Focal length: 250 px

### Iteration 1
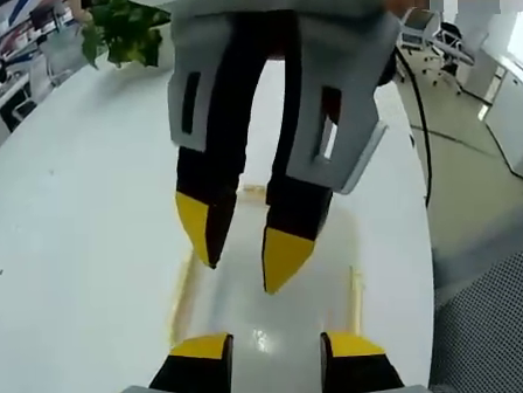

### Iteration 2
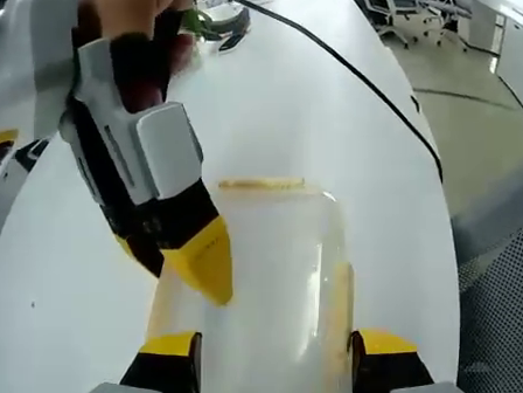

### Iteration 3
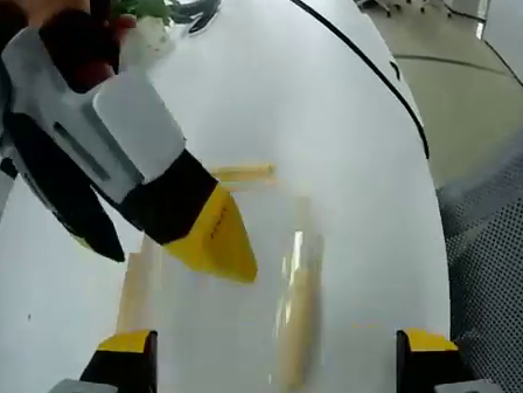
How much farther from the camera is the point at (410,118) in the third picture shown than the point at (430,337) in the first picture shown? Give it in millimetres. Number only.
62
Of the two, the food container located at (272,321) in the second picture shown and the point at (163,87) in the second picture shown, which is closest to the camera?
point at (163,87) in the second picture shown
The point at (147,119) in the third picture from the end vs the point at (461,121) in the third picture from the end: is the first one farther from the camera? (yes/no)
no
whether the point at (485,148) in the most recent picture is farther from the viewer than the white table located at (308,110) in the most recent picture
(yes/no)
yes
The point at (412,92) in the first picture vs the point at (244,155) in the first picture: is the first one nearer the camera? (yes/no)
no
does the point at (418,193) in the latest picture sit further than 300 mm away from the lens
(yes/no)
no
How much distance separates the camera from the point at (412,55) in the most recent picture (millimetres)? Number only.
1363
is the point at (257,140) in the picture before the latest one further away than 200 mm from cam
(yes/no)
yes
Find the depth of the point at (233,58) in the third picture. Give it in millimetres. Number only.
380
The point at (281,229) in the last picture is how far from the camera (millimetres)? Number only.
209
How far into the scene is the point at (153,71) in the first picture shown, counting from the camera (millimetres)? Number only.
551
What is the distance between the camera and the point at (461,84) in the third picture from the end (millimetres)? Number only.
2068
